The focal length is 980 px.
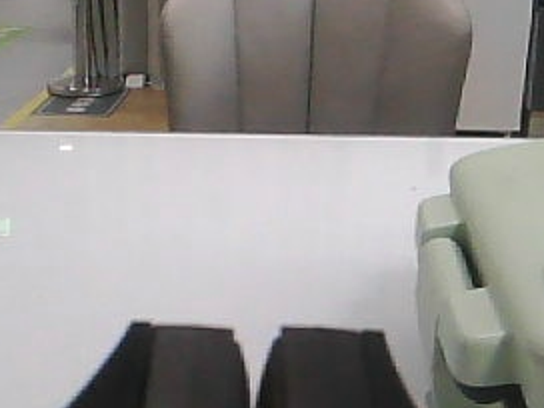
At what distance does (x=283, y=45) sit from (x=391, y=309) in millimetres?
1027

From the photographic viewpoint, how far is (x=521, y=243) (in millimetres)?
428

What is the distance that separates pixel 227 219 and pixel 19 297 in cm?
18.0

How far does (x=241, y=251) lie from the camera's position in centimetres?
67.6

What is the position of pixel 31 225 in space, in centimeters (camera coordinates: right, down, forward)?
(-17.7, 1.5, 71.8)

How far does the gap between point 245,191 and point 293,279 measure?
168 millimetres

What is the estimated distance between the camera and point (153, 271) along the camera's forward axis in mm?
644

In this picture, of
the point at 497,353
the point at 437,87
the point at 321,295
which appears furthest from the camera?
the point at 437,87

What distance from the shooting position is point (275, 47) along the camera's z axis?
1.573 m

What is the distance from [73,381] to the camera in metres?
0.517

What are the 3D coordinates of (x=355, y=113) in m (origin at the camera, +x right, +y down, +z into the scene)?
(0.134, -0.148, 1.585)

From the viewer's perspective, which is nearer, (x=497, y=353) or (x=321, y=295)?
(x=497, y=353)

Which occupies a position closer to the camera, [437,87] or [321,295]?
[321,295]

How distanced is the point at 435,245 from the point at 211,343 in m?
0.390

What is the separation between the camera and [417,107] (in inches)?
59.36

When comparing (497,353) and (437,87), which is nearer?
(497,353)

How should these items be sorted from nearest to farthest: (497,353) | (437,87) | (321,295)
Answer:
(497,353) < (321,295) < (437,87)

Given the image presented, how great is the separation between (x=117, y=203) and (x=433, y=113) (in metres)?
0.825

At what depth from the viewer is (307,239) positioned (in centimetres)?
69.9

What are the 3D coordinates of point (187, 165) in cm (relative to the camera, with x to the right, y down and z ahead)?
(-7.4, -3.4, 84.8)

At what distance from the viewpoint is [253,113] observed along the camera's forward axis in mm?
1600

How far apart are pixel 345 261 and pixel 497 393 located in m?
0.286

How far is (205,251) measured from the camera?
26.61 inches
